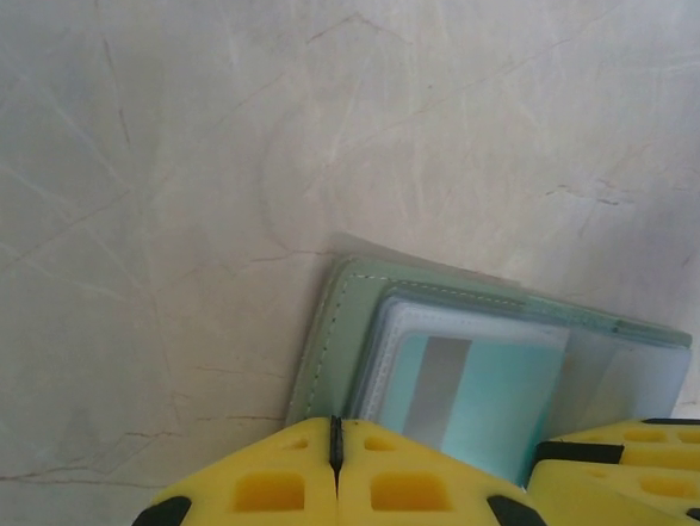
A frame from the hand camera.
est. distance the teal credit card near 496,389 to the card holder near 339,341:
4.7cm.
the teal credit card near 496,389 distance from lens:
11.5cm.
the card holder near 339,341 observed depth:
9.2cm.
